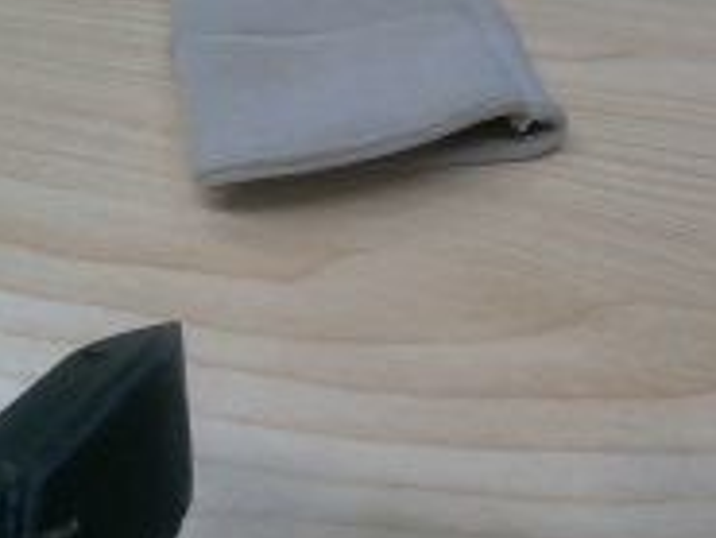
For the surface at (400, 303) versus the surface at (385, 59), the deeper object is the surface at (385, 59).
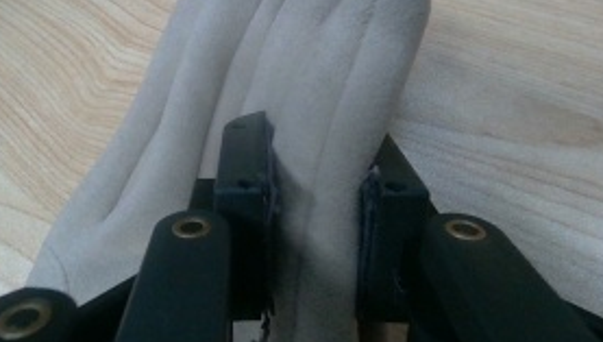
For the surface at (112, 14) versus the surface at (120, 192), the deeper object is the surface at (112, 14).
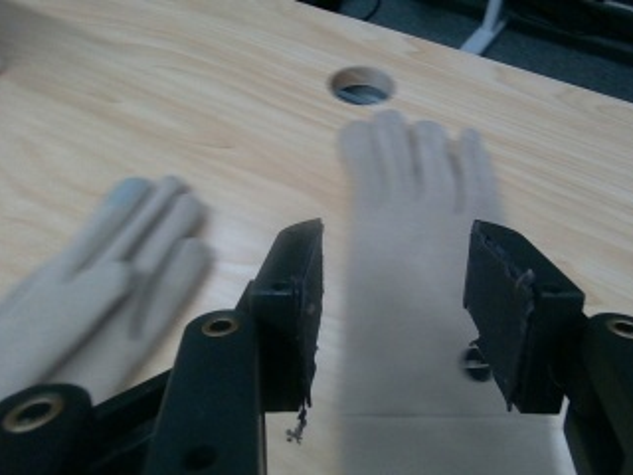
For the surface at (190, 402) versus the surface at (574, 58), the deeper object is the surface at (574, 58).
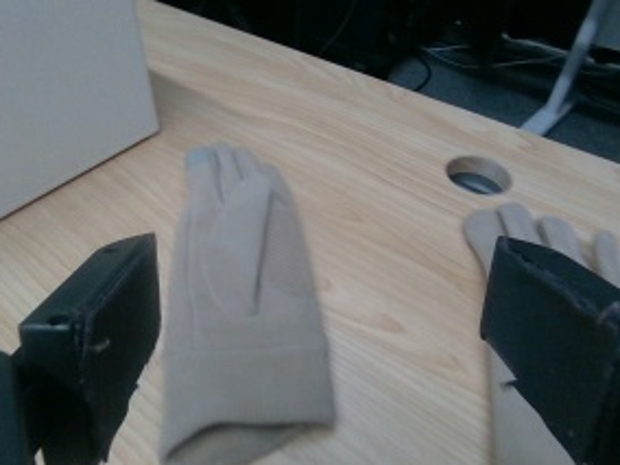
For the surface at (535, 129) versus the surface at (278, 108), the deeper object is the surface at (535, 129).
